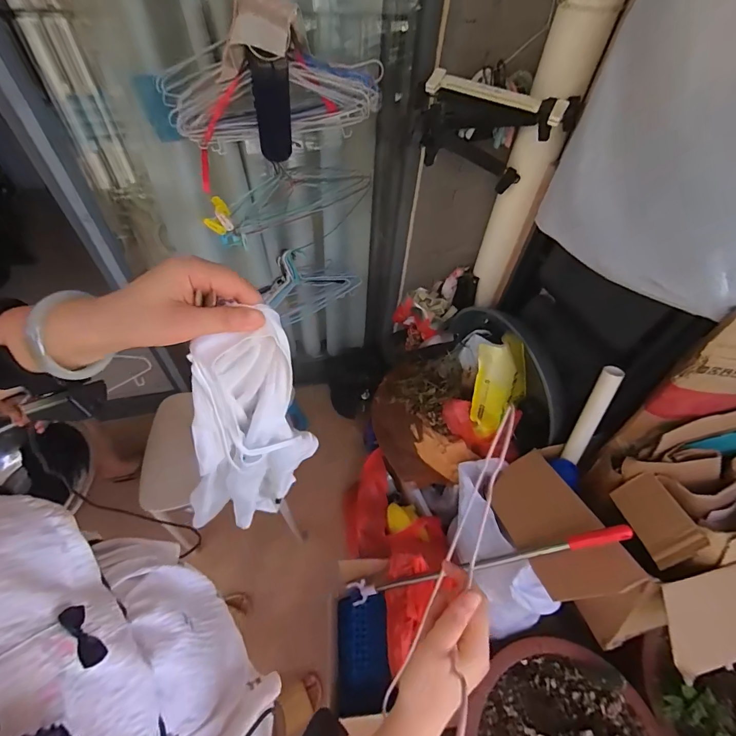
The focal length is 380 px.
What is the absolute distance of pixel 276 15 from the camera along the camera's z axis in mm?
630

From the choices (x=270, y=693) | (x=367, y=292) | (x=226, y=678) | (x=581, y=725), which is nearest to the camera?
(x=226, y=678)

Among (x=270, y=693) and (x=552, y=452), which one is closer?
(x=270, y=693)

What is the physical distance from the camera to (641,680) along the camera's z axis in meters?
0.829

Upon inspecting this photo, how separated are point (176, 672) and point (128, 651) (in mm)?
86

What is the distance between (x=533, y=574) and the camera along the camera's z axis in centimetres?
74.7

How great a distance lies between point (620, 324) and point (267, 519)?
3.813ft

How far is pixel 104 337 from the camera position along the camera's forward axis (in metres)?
0.279

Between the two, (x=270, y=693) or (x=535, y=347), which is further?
(x=535, y=347)

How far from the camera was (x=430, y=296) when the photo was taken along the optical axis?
118.2 centimetres

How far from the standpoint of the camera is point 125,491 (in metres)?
1.337

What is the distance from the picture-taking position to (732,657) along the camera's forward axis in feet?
2.104

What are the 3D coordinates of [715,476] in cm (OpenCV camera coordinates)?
(64.0, 19.9, 70.6)

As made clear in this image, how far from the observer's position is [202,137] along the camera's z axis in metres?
0.789

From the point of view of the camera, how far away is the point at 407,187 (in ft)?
3.490

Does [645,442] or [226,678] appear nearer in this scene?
[226,678]

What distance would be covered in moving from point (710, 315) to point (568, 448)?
39.9 centimetres

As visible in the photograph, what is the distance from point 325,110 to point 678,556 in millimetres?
1091

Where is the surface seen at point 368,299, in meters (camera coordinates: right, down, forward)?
(0.001, -0.254, 1.433)

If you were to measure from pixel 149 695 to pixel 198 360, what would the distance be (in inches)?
9.39

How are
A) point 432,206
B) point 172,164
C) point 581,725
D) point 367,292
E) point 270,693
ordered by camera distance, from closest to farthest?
point 270,693 → point 581,725 → point 172,164 → point 432,206 → point 367,292

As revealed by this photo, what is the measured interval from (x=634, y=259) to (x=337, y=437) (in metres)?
1.132

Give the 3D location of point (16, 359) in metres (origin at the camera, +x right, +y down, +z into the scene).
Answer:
(-0.270, -0.007, 0.295)
